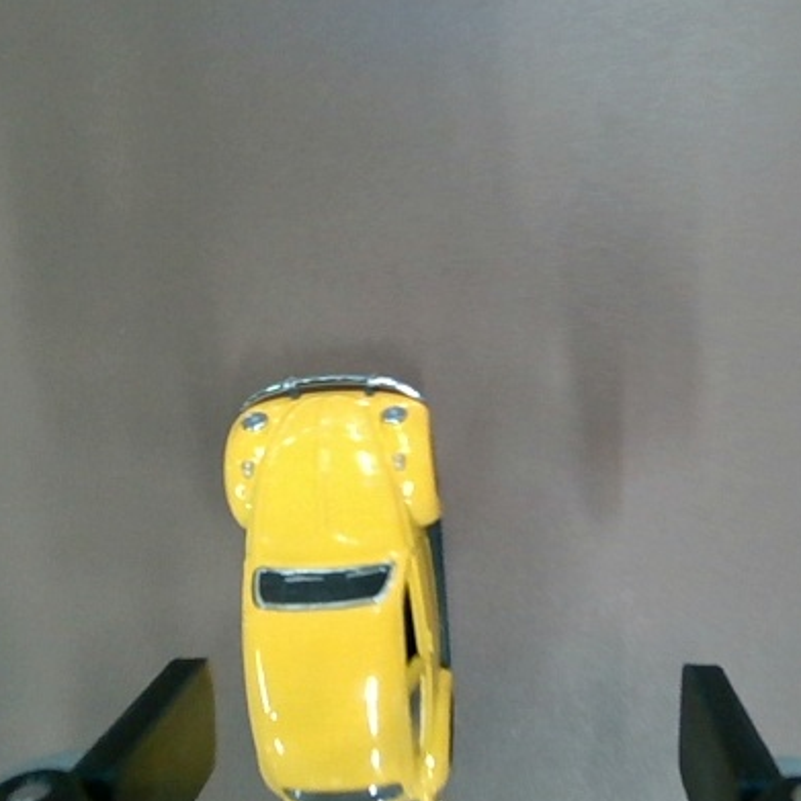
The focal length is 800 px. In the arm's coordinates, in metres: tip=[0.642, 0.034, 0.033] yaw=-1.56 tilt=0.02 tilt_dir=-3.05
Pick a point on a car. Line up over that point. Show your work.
Car: pixel (345, 603)
Where the gripper would land: (462, 614)
Error right in the image ≈ -0.021 m
Error up in the image ≈ 0.020 m
Image right, in the arm's axes = (cos(yaw), sin(yaw)) = (cos(-1.56), sin(-1.56)) = (0.011, -1.000)
Image up, in the arm's axes = (-sin(yaw), cos(yaw)) = (1.000, 0.011)
Move = error right × image right + error up × image up = -0.021 × (0.011, -1.000) + 0.020 × (1.000, 0.011) = (0.020, 0.021) m
Target = tip + move = (0.642, 0.034) + (0.020, 0.021) = (0.662, 0.055) m
Length of the move = √(0.020² + 0.021²) = 0.029 m
Lined up already (within 0.02 m)? 0.029 ≥ 0.02, so no
